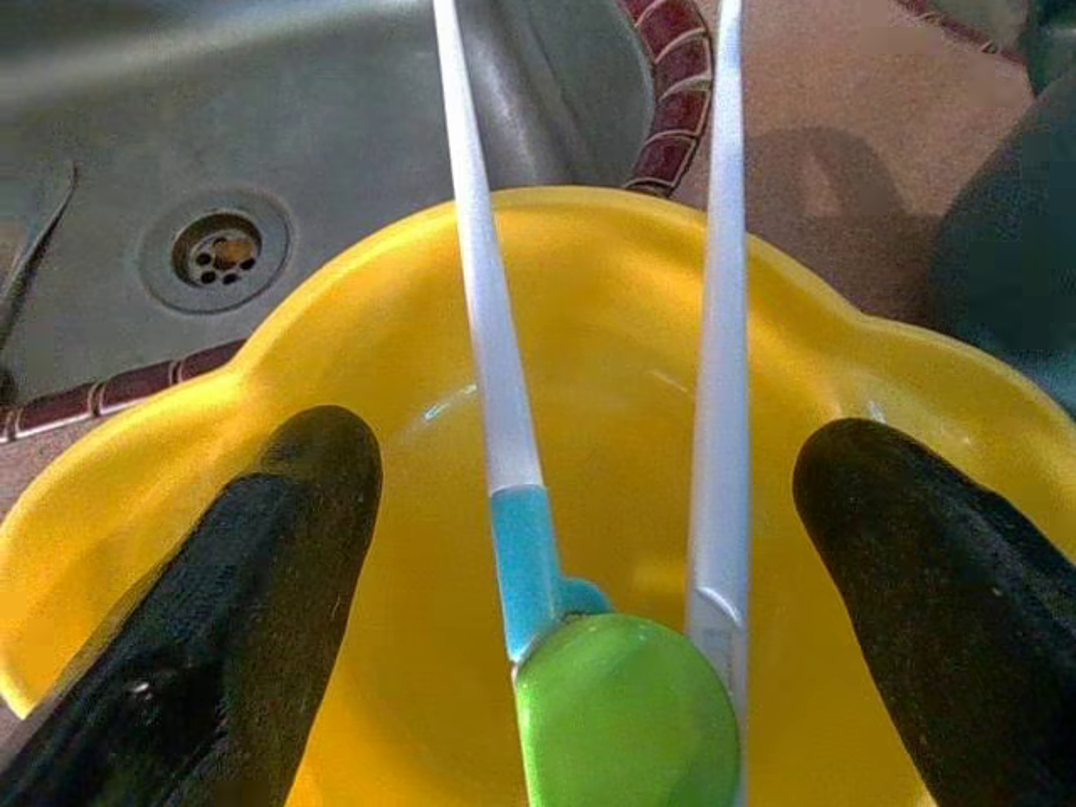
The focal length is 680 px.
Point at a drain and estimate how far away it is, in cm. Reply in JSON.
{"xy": [214, 253], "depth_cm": 38.2}
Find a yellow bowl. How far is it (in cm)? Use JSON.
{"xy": [333, 345], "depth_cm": 11.4}
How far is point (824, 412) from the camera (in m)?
0.115
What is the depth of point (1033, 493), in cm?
10.1
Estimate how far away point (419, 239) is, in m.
0.109
